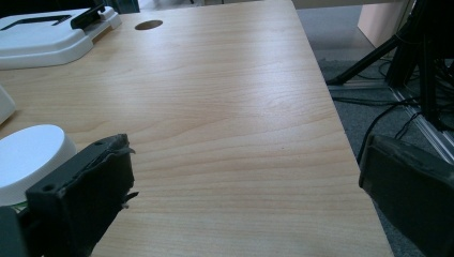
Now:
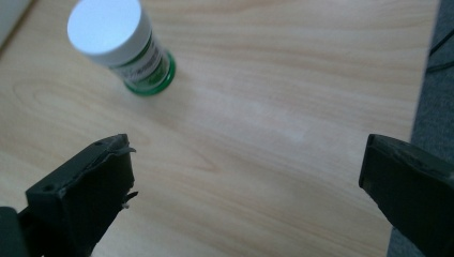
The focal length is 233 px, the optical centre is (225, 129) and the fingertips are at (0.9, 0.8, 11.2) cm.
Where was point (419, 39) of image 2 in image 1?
[334, 125]
